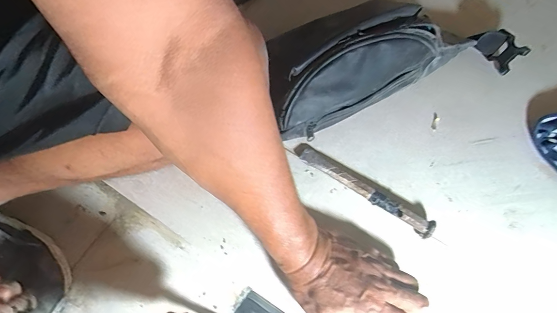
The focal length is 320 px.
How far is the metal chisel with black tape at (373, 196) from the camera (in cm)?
40.0
